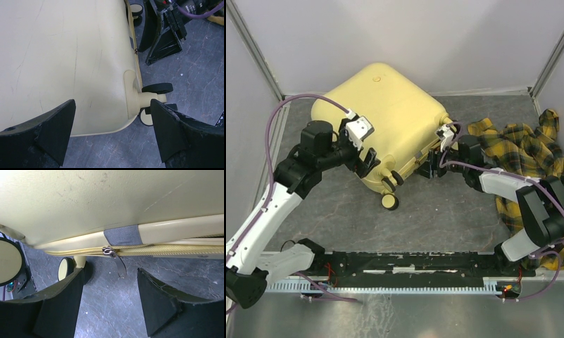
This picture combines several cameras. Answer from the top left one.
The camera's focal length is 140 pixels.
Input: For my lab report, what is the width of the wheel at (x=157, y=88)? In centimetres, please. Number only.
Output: 1.8
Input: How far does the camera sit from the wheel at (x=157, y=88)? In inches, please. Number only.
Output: 8.9
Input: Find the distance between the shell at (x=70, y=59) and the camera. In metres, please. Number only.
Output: 0.219
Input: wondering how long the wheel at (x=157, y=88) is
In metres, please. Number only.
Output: 0.052
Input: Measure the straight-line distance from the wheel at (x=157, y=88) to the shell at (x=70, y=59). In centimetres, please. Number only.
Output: 15.1
